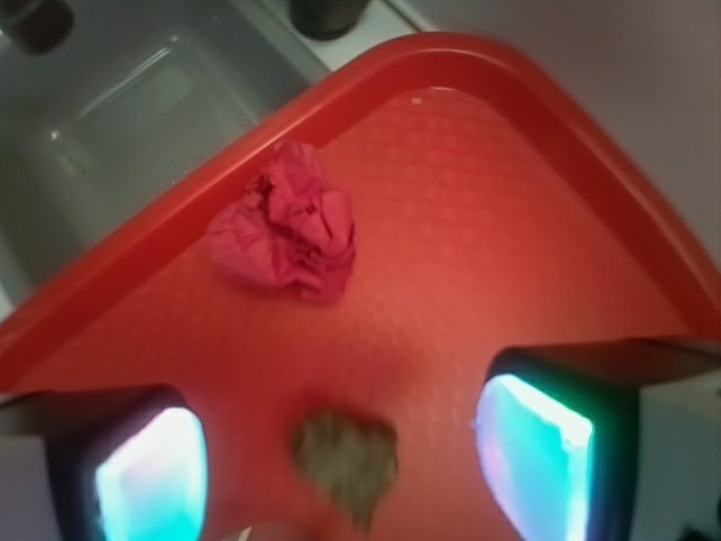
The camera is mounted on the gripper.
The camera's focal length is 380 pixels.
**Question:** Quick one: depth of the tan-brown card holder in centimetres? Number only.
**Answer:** Tan-brown card holder not found.

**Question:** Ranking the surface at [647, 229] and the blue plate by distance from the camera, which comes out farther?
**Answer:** Not in frame.

